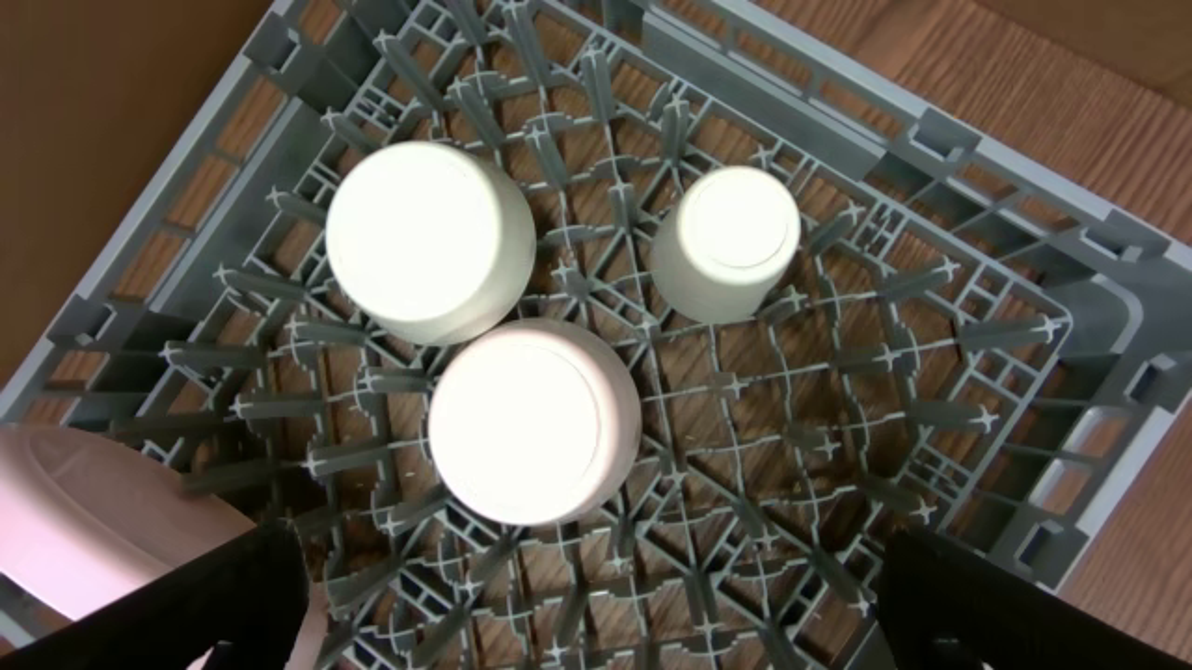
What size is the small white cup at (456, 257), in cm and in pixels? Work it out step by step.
Real size ≈ 11.3 cm
Opposite edges: (336, 193), (522, 292)
Size in pixels = √((522 − 336)² + (292 − 193)²) = 211 px
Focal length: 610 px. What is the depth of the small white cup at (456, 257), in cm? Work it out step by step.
Depth = focal length × real size / size in pixels = 610 × 11.3 / 211 = 32.7 cm
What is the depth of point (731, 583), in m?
0.36
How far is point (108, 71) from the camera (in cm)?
37.7
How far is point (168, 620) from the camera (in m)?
0.07
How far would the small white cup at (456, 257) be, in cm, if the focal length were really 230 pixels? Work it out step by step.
Depth = focal length × real size / size in pixels = 230 × 11.3 / 211 = 12.3 cm
